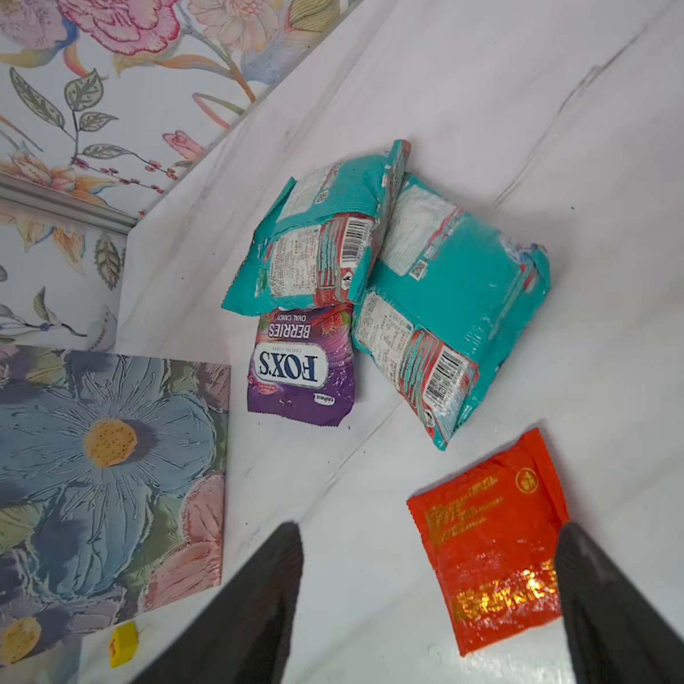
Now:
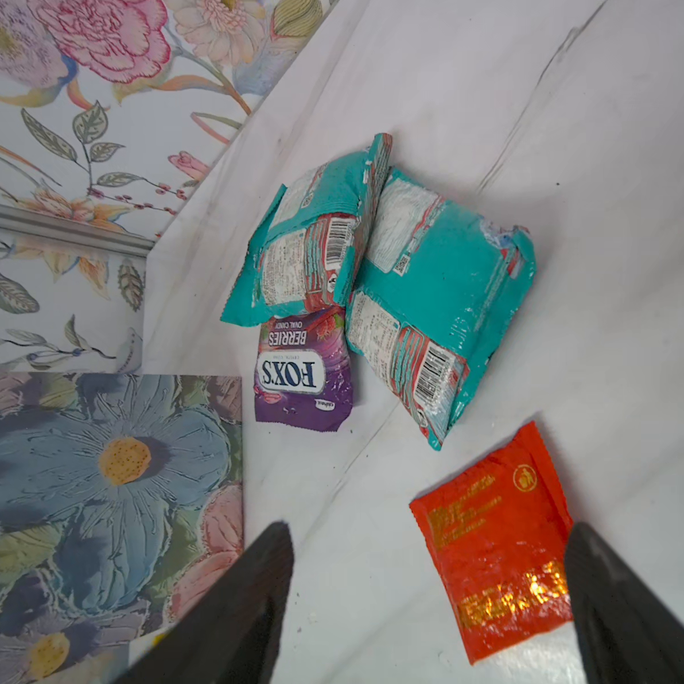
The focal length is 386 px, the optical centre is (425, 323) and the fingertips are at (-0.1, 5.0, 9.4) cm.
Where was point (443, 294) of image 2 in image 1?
[461, 302]
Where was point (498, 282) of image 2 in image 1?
[514, 294]
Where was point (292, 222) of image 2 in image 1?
[305, 217]
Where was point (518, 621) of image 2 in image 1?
[513, 615]
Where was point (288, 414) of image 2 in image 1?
[284, 406]
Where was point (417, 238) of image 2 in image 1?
[435, 245]
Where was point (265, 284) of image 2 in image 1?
[272, 276]
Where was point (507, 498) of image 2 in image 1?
[509, 499]
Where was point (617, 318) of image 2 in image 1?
[621, 338]
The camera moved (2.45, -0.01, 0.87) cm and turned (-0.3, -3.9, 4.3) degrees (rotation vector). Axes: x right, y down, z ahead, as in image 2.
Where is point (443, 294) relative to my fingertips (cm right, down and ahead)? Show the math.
In image 1: (461, 302)
Lens distortion: small
Corrected for the turn = (461, 302) rotated by (0.3, 3.9, -4.3) degrees = (486, 296)
Disparity in x = 486 − 443 = 43 px
Pixels from centre = 486 − 425 = 61 px
Depth = (focal length × move right − pixels from centre × move ahead) / disparity = (386 × 2.45 − 61 × 0.87) / 43 = (945.7 − 53.07) / 43 = 892.63 / 43 = 20.8 cm
Right of the camera = (x − centre x) × depth / focal length = (443 − 425) × 20.8 / 386 = 1.0 cm
Down from the camera = (y − centre y) × depth / focal length = (294 − 323) × 20.8 / 386 = -1.6 cm
Offset = (right, down, depth) − fingertips = (1.0, -1.6, 20.8) − (-0.1, 5.0, 9.4) = (1.1, -6.6, 11.4) cm
Between the fingers? no
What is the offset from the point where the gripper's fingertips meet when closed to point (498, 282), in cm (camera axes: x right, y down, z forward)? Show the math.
In image 1: (514, 294)
Lens distortion: small
Corrected for the turn = (514, 294) rotated by (0.3, 3.9, -4.3) degrees = (540, 284)
Disparity in x = 540 − 498 = 42 px
Pixels from centre = 540 − 425 = 115 px
Depth = (focal length × move right − pixels from centre × move ahead) / disparity = (386 × 2.45 − 115 × 0.87) / 42 = (945.7 − 100.05) / 42 = 845.65 / 42 = 20.1 cm
Right of the camera = (x − centre x) × depth / focal length = (498 − 425) × 20.1 / 386 = 3.8 cm
Down from the camera = (y − centre y) × depth / focal length = (282 − 323) × 20.1 / 386 = -2.1 cm
Offset = (right, down, depth) − fingertips = (3.8, -2.1, 20.1) − (-0.1, 5.0, 9.4) = (3.9, -7.1, 10.7) cm
Between the fingers? no
